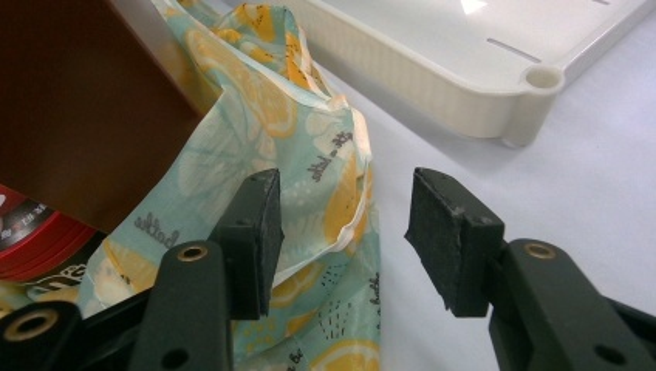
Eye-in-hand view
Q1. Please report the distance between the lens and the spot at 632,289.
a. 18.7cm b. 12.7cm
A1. b.

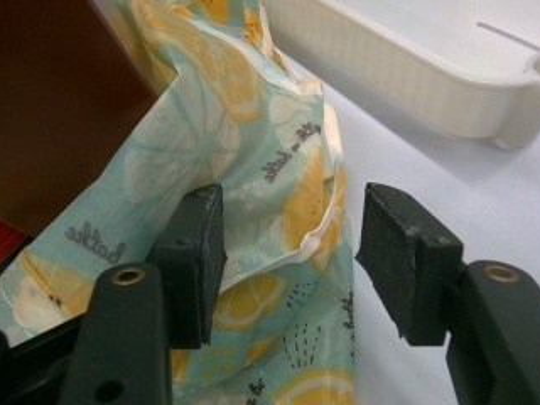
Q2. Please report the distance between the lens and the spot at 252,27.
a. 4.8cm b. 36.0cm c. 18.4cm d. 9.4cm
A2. c.

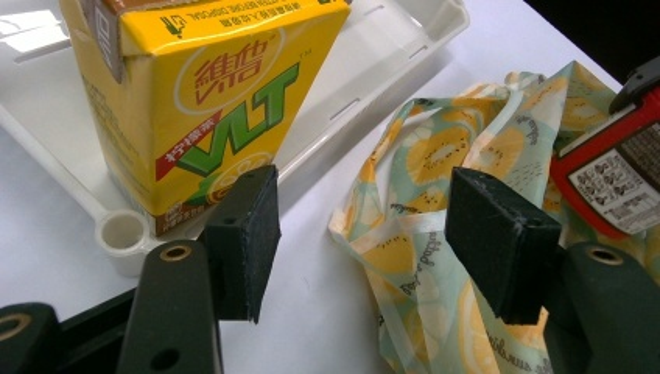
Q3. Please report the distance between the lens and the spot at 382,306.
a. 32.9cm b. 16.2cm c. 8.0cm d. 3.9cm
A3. b.

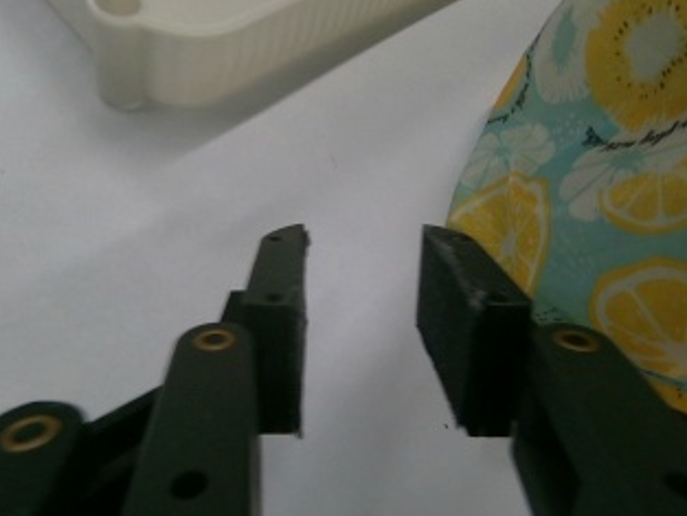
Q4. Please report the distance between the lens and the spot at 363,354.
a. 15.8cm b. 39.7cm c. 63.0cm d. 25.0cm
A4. a.

